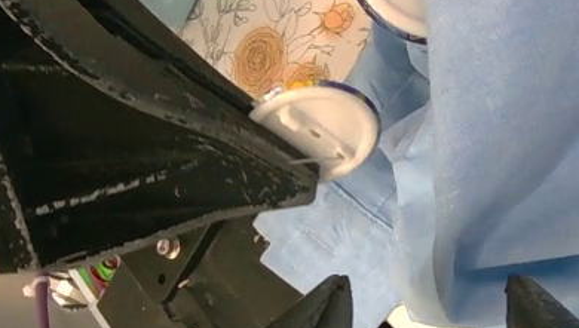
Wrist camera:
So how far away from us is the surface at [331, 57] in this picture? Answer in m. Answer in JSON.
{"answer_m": 0.346}

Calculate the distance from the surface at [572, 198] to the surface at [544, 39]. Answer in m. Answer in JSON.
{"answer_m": 0.042}

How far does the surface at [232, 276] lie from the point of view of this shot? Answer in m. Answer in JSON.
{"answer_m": 0.363}

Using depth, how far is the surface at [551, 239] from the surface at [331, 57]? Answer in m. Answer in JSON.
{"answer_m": 0.209}

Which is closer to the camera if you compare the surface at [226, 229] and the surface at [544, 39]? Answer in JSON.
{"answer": "surface at [544, 39]"}

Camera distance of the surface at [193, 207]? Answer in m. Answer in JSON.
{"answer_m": 0.197}

